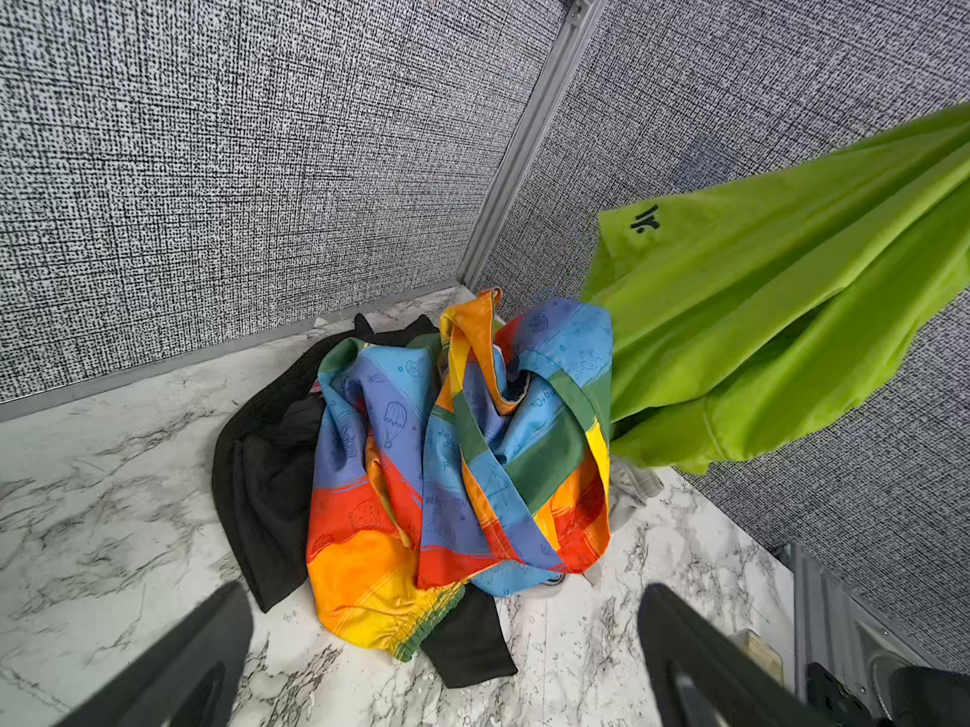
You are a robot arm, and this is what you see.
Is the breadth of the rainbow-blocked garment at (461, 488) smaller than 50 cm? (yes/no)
Yes
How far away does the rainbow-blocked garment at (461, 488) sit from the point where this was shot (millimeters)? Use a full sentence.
Measured from the camera, the rainbow-blocked garment at (461, 488) is 289 mm away.
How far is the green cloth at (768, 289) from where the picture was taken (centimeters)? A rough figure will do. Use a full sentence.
The green cloth at (768, 289) is at a depth of 28 cm.
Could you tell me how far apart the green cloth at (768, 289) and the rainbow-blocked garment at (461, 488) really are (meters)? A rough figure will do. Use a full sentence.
The segment joining the green cloth at (768, 289) and the rainbow-blocked garment at (461, 488) has a length of 0.25 m.
